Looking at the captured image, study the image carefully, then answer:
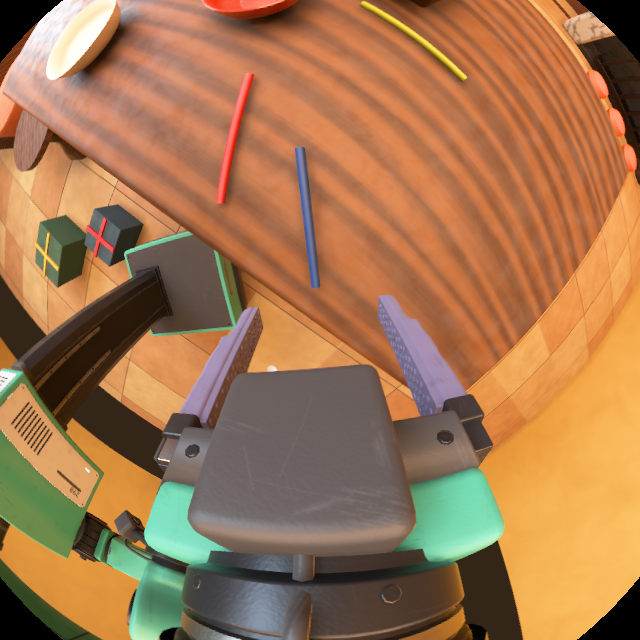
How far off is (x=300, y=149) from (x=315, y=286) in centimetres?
17.4

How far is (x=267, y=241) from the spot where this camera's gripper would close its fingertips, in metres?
0.176

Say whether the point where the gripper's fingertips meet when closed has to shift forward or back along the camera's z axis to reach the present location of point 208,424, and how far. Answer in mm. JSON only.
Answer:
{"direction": "back", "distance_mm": 90}

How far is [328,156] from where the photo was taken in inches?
9.92

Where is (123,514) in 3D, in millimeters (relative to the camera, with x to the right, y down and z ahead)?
(-194, 192, 133)

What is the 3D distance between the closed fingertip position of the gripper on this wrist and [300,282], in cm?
16.8

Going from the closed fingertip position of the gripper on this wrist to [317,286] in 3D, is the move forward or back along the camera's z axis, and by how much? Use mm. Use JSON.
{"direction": "forward", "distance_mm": 151}

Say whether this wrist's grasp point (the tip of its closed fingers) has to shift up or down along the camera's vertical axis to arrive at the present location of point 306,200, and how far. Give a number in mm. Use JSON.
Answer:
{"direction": "up", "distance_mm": 135}

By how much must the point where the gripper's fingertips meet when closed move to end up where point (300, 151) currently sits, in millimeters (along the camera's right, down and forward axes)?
(-22, -189, 71)

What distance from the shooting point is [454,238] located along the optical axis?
0.297m

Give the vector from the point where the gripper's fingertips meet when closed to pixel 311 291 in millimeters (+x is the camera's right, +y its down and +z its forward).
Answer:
(-11, -33, 166)

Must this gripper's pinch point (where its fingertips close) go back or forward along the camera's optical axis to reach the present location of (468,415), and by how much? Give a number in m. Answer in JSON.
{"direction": "back", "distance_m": 0.103}

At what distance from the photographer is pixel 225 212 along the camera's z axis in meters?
0.281

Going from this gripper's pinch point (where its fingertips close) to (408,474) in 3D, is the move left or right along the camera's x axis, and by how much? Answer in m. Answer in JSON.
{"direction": "right", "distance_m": 0.020}

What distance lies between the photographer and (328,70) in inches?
7.63

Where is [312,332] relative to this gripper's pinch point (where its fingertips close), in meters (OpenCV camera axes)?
(-0.036, 0.066, 1.030)

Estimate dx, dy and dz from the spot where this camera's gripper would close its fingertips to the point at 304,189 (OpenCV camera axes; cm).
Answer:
(-1.8, -14.7, 9.3)

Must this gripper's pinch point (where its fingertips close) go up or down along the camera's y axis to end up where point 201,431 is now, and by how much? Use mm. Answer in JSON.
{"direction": "down", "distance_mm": 38}
